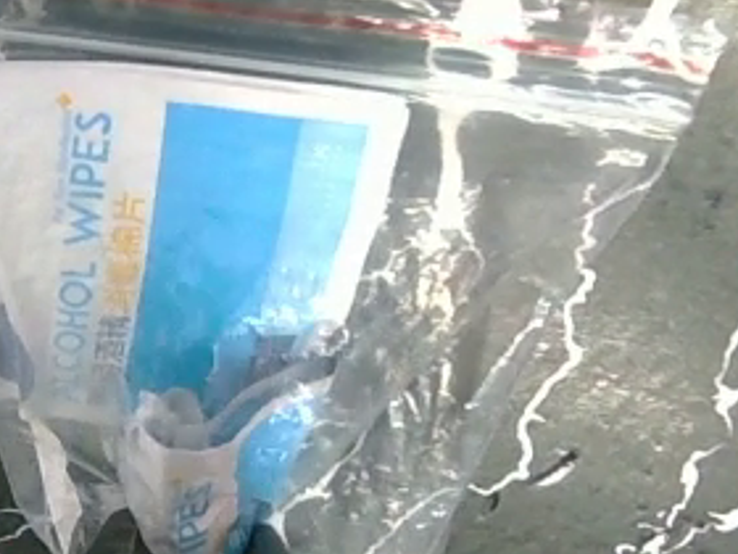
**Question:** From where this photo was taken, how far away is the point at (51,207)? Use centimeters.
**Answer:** 12.1

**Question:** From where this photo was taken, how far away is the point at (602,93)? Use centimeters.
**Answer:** 13.2

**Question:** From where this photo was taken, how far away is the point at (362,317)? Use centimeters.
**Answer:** 13.9

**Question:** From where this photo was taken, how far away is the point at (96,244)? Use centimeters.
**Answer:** 12.3

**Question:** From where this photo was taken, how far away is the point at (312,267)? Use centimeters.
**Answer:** 13.1

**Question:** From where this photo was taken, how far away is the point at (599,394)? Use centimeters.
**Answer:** 15.0

